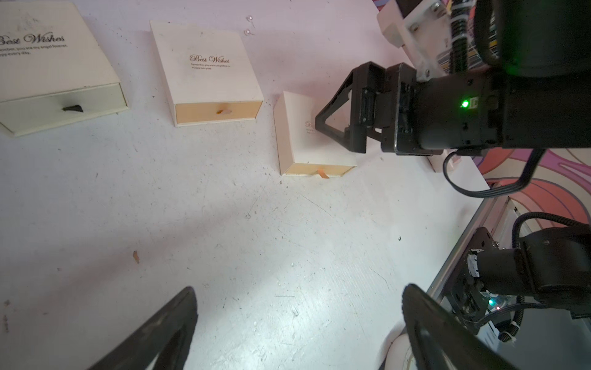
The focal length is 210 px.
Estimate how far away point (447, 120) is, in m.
0.162
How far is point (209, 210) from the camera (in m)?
0.201
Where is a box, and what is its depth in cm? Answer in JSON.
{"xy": [214, 90], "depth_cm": 20.7}
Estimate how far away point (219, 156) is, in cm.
22.4
